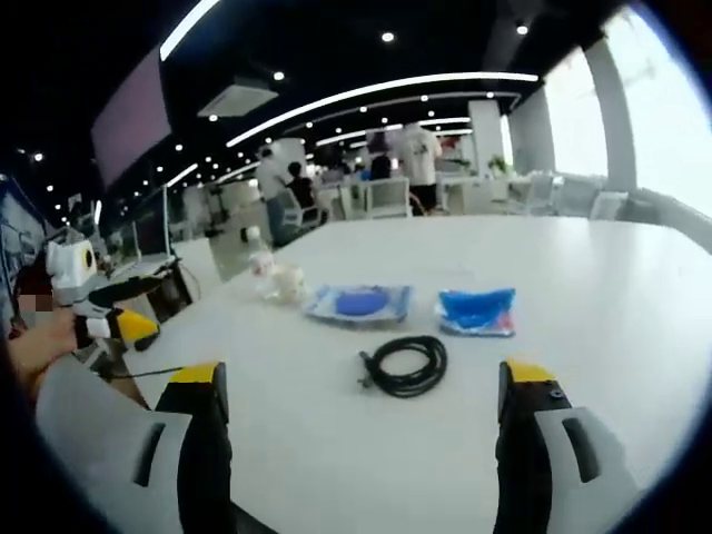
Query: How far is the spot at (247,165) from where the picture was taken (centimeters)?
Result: 489.4 cm
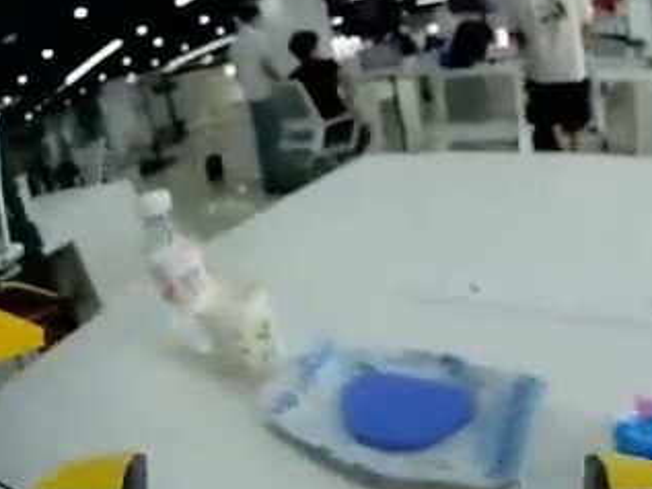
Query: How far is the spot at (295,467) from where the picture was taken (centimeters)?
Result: 28.7 cm
